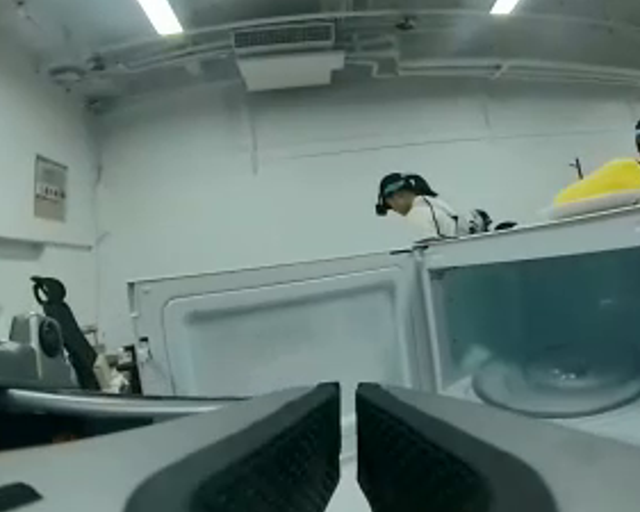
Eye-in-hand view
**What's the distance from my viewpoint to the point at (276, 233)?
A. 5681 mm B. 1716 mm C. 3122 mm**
C

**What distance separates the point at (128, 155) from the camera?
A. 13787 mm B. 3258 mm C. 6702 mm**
B

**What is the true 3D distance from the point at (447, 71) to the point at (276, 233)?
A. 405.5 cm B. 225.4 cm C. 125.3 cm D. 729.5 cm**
B

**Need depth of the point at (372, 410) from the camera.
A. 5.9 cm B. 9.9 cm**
B

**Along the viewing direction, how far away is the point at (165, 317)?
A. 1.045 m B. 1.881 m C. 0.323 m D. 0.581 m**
C

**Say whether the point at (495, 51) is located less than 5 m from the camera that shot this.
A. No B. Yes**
B

